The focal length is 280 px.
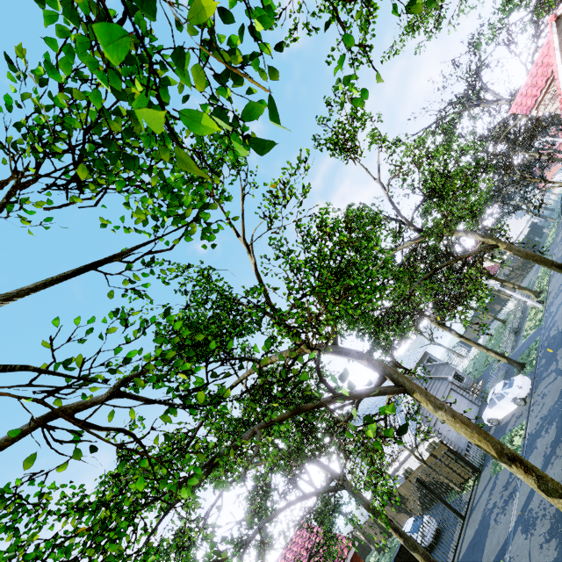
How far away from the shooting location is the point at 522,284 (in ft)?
146

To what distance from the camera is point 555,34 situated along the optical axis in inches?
598

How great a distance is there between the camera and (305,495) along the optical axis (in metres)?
14.3

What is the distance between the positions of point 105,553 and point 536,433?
1974cm

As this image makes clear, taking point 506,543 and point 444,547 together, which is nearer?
point 506,543

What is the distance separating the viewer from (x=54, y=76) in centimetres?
187

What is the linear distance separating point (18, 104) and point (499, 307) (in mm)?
64457

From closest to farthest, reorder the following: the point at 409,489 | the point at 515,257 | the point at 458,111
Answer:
the point at 409,489 → the point at 458,111 → the point at 515,257

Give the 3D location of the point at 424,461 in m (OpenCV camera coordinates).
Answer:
(10.26, 12.89, 20.08)

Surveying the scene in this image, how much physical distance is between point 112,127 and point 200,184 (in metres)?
1.64

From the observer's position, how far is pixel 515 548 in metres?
11.3

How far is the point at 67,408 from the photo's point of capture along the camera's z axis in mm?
5328

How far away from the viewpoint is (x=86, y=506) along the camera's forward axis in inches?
229

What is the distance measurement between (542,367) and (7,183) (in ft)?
90.0

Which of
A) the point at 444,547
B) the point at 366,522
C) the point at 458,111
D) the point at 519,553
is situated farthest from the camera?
the point at 458,111

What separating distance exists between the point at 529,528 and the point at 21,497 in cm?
1692

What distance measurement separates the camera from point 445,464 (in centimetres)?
1970

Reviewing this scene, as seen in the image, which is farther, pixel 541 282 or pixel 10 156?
pixel 541 282

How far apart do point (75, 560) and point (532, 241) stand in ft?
229

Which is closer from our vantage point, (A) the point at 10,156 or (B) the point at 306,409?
(A) the point at 10,156

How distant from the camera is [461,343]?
5803 centimetres

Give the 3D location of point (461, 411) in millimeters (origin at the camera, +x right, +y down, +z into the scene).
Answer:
(15182, 10971, 23641)

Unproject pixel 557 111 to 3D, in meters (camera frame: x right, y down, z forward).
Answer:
(16.35, -10.06, 16.64)
